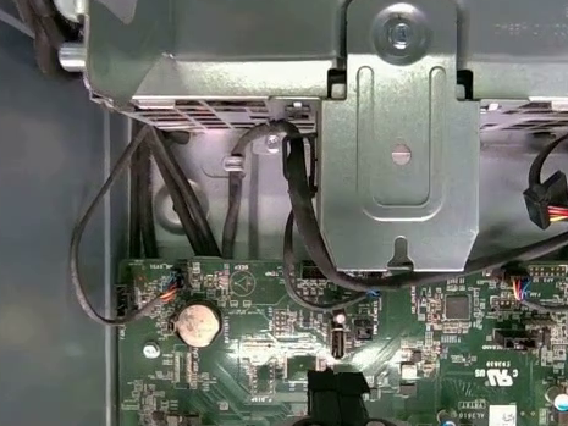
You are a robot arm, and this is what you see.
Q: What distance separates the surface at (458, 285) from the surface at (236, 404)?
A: Approx. 0.121m
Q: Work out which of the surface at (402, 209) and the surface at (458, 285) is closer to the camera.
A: The surface at (402, 209)
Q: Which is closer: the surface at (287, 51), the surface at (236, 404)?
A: The surface at (287, 51)
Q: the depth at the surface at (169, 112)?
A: Approx. 0.182m
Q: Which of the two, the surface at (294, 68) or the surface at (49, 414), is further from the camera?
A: The surface at (49, 414)
